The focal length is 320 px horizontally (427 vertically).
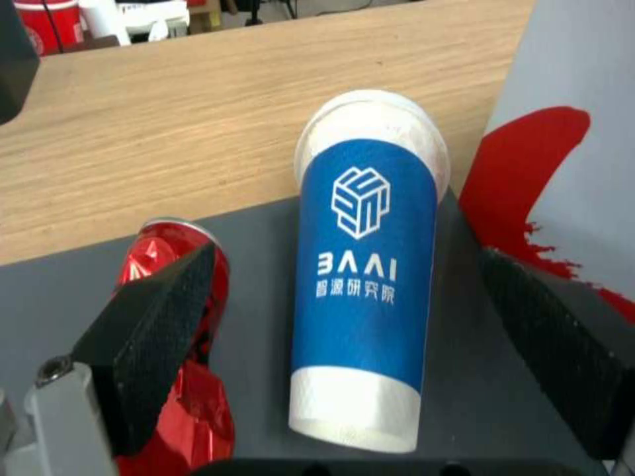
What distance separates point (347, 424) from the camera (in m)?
0.121

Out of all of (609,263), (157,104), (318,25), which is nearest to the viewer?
(609,263)

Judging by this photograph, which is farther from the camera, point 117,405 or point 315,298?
point 315,298

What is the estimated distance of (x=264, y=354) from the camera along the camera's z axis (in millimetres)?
188

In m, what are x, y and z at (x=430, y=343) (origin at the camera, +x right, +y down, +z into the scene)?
(0.067, 0.047, 0.191)

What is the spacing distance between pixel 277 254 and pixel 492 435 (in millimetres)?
150

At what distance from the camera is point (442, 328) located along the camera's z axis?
0.196m

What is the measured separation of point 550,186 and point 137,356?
178 millimetres

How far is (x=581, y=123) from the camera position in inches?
5.33

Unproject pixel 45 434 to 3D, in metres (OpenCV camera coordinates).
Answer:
(-0.049, 0.026, 0.058)

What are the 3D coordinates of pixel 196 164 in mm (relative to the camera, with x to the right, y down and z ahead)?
(-106, -49, 277)

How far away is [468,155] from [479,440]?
0.593ft

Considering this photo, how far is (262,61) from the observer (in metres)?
0.366

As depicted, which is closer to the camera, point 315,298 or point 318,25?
point 315,298

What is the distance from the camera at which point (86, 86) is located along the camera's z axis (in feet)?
1.128

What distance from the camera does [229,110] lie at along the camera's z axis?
12.51 inches

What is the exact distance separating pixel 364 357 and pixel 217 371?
98mm

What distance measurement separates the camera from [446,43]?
0.381 meters

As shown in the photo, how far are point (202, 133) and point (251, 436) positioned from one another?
0.214m

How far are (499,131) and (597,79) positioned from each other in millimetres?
63

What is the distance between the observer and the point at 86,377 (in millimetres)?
65

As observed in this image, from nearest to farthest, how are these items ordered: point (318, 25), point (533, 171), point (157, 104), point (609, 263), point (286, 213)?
point (609, 263)
point (533, 171)
point (286, 213)
point (157, 104)
point (318, 25)

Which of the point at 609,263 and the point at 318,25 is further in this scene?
the point at 318,25
